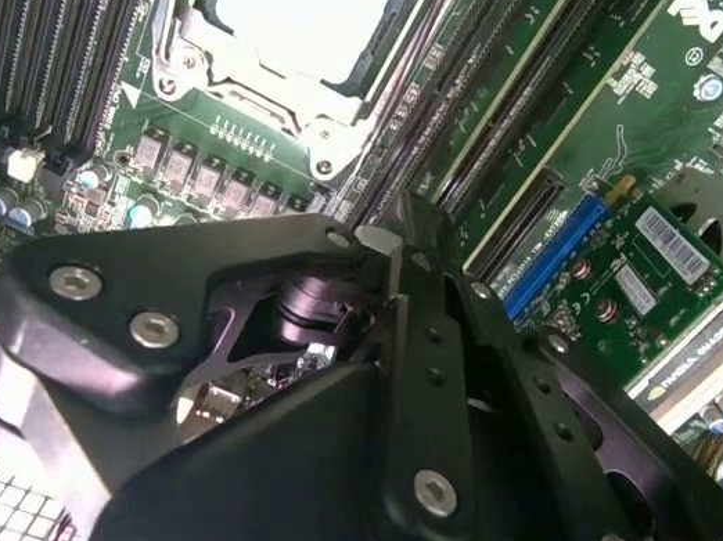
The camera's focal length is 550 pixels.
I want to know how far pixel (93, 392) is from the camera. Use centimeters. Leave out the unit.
6.9
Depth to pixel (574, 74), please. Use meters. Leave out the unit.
0.152
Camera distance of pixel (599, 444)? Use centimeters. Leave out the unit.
10.6
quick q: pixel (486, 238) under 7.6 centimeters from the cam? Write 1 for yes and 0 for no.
0
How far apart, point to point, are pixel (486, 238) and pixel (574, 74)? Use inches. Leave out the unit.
2.2
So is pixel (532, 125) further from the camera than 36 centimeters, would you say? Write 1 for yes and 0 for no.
0
